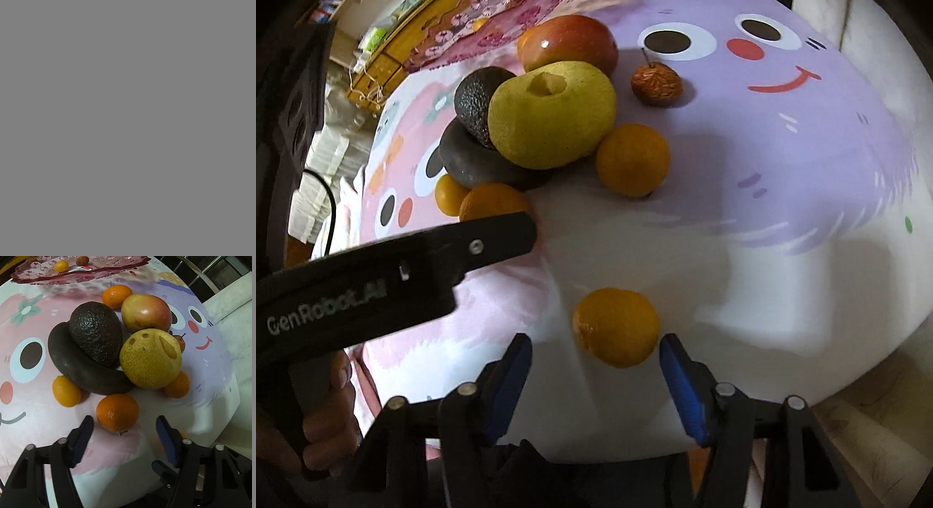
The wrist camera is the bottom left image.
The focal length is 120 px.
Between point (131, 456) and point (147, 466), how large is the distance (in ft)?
0.118

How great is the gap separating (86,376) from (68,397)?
30mm

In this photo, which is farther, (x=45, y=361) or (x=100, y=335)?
(x=45, y=361)

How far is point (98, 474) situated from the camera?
0.128 m

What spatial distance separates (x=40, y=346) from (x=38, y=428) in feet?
0.374

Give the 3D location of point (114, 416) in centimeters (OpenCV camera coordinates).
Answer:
(-1.0, 3.3, 10.8)

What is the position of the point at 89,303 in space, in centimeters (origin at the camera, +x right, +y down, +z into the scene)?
(-3.9, -8.6, 10.6)

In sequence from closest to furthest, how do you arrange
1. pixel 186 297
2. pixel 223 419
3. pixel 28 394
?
pixel 28 394
pixel 223 419
pixel 186 297

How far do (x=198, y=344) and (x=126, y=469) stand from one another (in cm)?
26.4

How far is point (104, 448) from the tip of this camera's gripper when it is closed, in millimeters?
54

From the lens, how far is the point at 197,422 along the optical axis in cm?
18.2

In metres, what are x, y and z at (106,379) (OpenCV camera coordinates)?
(-0.020, -0.003, 0.120)

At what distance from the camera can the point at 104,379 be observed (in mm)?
119

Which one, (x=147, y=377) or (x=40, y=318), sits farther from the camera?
(x=40, y=318)

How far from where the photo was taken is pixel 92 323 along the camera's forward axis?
104 millimetres

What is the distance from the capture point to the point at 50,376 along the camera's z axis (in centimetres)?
13.3

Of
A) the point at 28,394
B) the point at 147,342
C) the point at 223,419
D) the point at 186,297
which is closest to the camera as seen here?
the point at 147,342

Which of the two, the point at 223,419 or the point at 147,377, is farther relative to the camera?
the point at 223,419

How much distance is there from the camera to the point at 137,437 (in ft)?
0.493

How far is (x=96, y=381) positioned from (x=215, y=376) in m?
0.249

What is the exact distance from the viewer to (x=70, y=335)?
116 millimetres

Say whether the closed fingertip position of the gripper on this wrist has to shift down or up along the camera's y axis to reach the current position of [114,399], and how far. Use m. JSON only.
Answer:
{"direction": "up", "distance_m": 0.024}

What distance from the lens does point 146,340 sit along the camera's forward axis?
10.1 cm

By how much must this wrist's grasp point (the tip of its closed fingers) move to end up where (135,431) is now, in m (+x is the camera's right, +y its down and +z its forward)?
(0.015, 0.026, 0.022)

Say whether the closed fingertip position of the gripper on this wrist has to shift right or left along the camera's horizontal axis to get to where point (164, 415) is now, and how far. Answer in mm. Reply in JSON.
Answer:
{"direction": "right", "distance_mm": 60}

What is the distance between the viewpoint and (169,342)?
0.382 feet

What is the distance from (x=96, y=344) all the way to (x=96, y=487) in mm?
195
